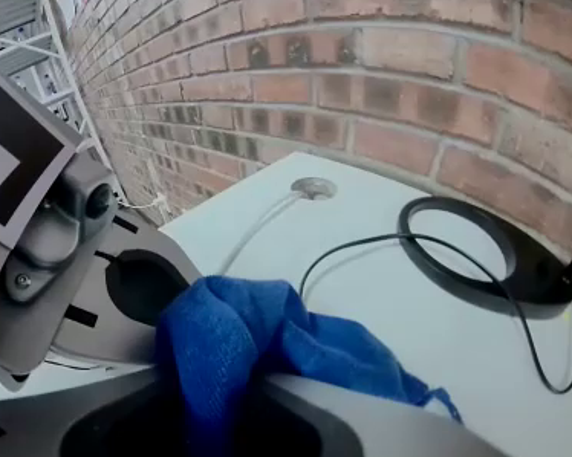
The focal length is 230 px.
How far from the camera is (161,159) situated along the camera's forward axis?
785mm

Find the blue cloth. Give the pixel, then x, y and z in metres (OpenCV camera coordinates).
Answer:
(230,347), at (-0.020, 0.047, 0.081)

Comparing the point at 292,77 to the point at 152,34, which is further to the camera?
the point at 152,34

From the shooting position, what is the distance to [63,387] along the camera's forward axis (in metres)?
0.095

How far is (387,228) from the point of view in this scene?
0.808ft

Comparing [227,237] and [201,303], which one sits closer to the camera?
[201,303]

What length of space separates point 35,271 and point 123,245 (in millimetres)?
50

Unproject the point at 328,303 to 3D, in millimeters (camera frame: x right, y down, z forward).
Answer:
(34, 56, 176)

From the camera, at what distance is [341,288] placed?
0.614 feet

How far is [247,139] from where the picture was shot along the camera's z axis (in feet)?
1.526

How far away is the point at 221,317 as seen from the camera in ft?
0.294

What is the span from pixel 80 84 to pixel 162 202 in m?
1.110

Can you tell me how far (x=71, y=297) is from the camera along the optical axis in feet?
0.200

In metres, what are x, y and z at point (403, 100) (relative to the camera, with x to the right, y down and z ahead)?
(0.149, -0.154, 0.267)

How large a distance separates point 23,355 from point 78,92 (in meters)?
1.855

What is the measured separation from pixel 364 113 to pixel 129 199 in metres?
1.857

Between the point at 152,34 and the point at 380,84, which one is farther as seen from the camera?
the point at 152,34

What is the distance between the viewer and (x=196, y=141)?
0.577 meters
